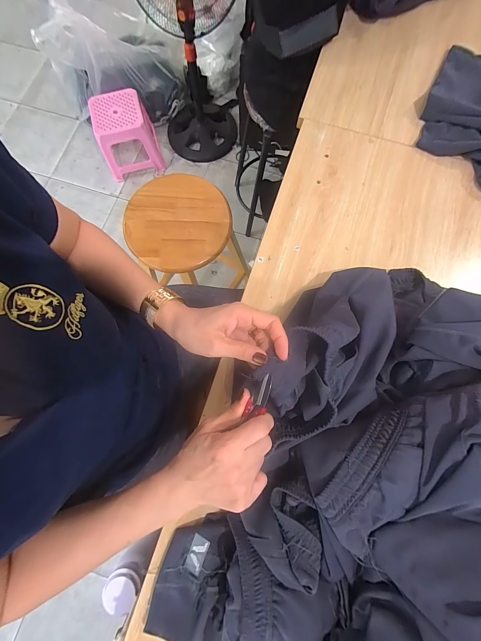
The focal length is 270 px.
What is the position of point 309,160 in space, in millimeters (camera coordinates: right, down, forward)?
(143, -333, 561)

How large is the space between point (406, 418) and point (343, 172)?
1.579 ft

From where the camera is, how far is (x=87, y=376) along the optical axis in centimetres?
23.9

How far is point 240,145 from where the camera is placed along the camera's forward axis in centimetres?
147.1

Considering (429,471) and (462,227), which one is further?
(462,227)

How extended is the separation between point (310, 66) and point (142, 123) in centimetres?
88.2

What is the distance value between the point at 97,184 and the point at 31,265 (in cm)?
153.2

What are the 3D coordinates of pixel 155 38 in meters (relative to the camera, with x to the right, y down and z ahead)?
(-0.402, -1.336, 1.280)

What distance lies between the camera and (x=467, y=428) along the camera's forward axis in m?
0.294

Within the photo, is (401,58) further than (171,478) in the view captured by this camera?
Yes

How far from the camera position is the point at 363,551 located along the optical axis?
328mm

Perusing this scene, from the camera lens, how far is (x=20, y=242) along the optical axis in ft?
0.628

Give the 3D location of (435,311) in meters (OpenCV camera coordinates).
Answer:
(0.287, -0.013, 0.397)

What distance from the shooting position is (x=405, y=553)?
1.032 feet

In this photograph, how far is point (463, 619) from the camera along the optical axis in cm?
26.9

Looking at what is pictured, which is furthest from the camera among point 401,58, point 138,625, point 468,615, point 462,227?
point 401,58

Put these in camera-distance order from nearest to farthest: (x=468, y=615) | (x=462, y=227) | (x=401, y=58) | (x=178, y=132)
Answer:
(x=468, y=615)
(x=462, y=227)
(x=401, y=58)
(x=178, y=132)

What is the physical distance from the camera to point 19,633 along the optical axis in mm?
969

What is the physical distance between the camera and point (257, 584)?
330 mm

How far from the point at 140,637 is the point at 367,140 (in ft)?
3.112

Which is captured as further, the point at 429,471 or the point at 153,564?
the point at 153,564

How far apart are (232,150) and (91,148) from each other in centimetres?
74.7

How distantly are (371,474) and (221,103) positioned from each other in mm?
1902
